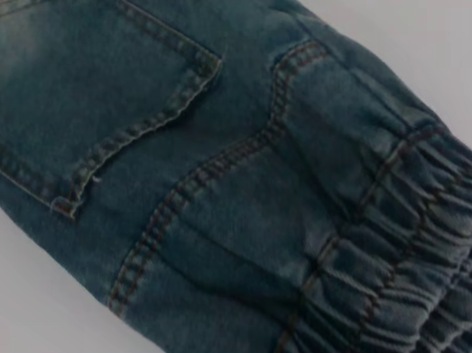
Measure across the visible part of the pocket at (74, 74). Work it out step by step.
Physical size ≈ 11.6 cm
Edge pixels: (5, 175), (126, 0)
Size in pixels = √((126 − 5)² + (175 − 0)²) = 213 px
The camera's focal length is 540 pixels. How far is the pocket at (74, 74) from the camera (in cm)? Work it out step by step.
Distance = focal length × physical size ÷ size in pixels = 540 × 11.6 ÷ 213 = 29.4 cm
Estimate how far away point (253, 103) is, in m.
0.267
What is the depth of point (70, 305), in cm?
26.7
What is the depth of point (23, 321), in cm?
26.8
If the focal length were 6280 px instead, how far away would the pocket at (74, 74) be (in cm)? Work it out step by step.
Distance = focal length × physical size ÷ size in pixels = 6280 × 11.6 ÷ 213 = 342.0 cm
